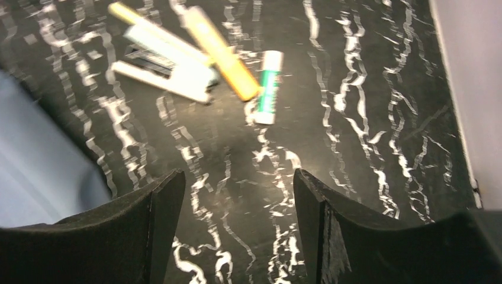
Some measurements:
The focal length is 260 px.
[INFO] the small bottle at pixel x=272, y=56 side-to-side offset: right 3 cm
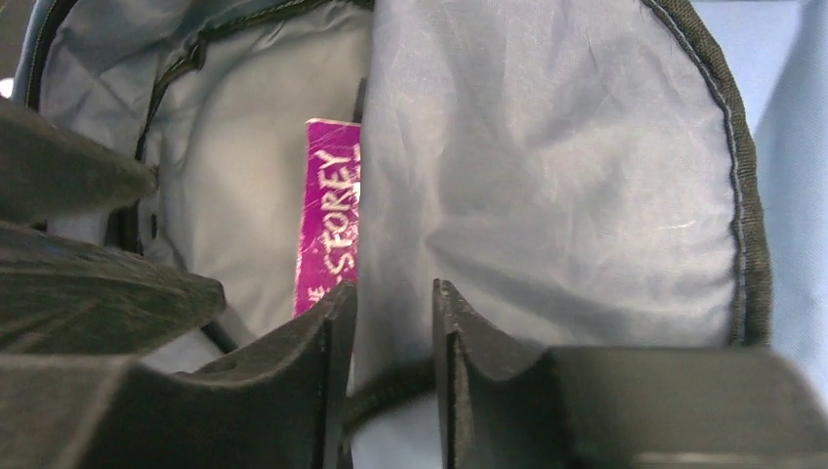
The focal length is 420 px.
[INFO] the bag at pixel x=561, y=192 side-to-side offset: right 7 cm
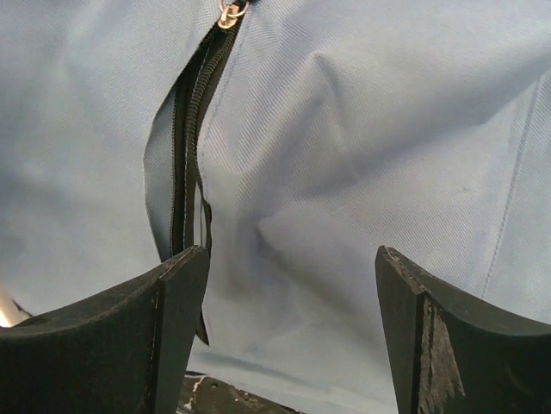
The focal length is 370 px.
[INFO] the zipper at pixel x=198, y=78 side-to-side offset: left 4 cm
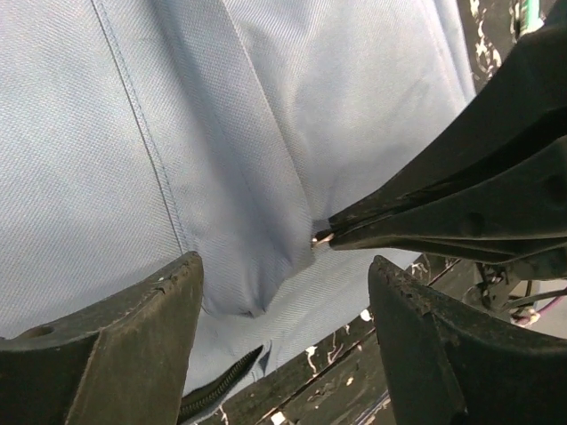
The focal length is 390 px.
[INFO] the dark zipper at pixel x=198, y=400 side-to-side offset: left 4 cm
